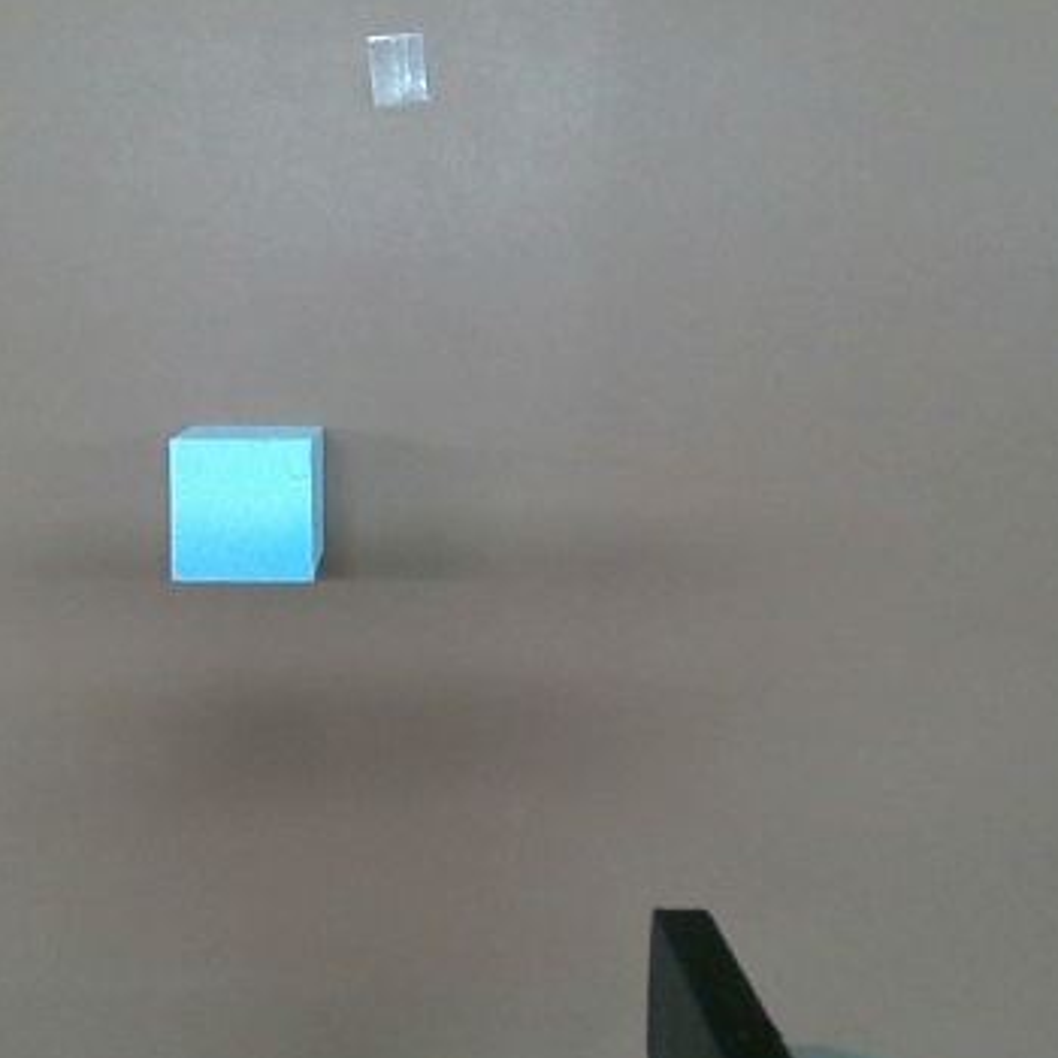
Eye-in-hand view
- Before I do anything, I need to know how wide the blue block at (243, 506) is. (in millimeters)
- About 63 millimeters.
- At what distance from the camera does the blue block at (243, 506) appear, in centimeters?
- Its depth is about 48.2 centimeters.
